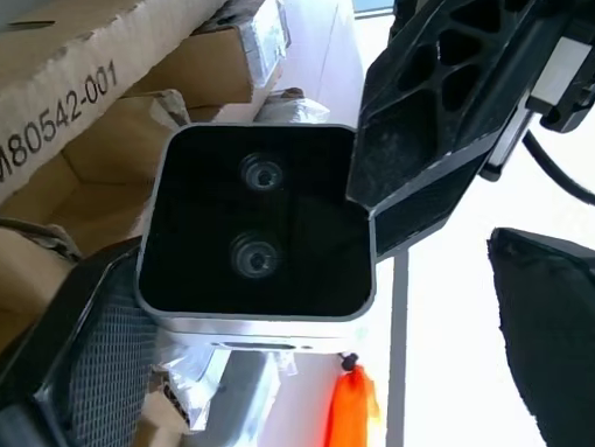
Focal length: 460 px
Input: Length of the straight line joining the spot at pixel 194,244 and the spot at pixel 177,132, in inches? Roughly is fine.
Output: 1
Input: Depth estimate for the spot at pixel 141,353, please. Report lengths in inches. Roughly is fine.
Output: 3
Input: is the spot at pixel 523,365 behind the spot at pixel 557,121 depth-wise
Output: no
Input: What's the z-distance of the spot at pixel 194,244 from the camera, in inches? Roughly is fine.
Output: 3
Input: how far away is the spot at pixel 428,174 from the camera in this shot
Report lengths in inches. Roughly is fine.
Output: 3
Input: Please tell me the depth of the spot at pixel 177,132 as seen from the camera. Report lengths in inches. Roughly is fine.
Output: 4
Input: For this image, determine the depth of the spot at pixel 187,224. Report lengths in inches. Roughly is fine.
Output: 3
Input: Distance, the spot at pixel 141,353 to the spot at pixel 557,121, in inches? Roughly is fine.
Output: 4
